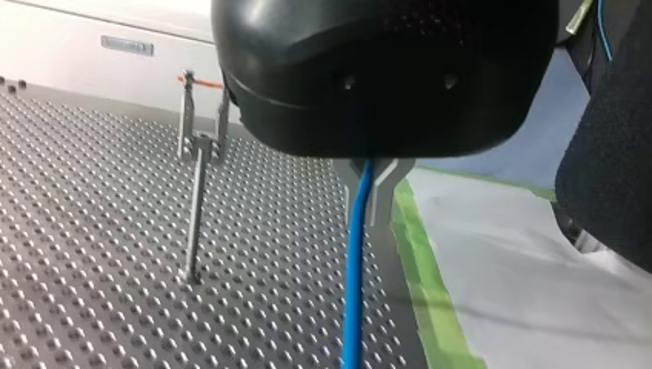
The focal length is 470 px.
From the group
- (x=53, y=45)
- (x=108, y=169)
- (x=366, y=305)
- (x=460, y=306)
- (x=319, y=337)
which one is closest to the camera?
(x=319, y=337)

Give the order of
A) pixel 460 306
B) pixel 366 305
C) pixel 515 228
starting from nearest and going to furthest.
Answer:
pixel 366 305 < pixel 460 306 < pixel 515 228

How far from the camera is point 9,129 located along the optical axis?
0.55 metres

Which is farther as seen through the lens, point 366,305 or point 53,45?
point 53,45

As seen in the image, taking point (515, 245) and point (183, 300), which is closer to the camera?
point (183, 300)

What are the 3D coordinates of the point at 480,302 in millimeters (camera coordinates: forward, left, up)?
(463, -147, -102)

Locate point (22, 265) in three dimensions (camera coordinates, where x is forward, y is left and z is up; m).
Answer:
(0.358, 0.236, -0.051)

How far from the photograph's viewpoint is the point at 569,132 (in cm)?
97.7

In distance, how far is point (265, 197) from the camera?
21.47 inches

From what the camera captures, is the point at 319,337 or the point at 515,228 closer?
the point at 319,337

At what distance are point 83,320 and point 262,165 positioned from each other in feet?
1.10

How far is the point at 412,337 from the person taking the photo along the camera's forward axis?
386 mm

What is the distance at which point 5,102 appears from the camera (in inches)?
24.22

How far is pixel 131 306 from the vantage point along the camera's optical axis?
13.62 inches

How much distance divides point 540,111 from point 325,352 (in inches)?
34.01

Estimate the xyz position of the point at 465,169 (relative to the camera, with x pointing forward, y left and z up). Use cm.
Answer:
(91.0, -26.0, 5.7)

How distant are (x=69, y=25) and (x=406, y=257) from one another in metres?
0.99

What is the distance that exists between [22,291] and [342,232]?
29.5cm

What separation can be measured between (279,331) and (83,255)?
173 millimetres

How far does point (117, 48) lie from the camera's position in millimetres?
1094

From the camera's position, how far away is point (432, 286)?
18.07 inches

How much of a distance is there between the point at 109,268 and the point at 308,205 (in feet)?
0.77

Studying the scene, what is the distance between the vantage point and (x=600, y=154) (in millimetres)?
694
